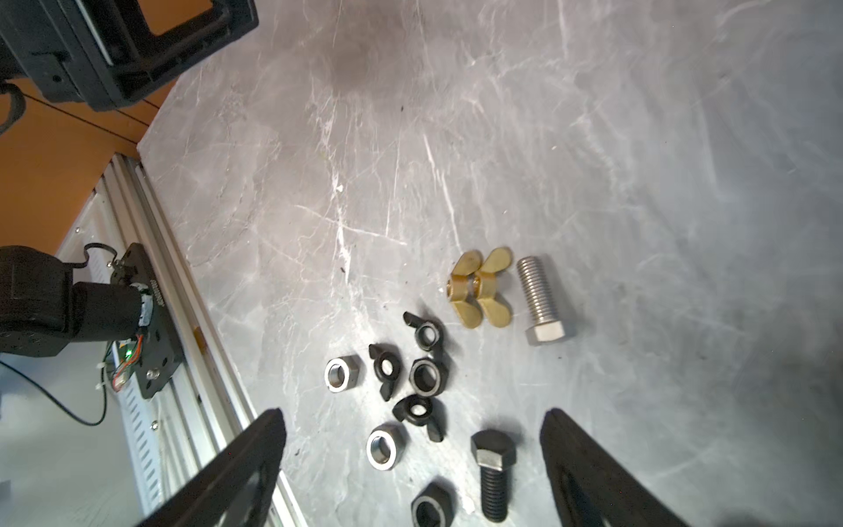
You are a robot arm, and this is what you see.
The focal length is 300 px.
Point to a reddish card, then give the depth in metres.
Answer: not in frame
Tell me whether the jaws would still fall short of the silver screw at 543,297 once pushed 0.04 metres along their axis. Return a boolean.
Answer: true
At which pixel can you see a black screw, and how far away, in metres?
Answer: 493,470, 0.17 metres
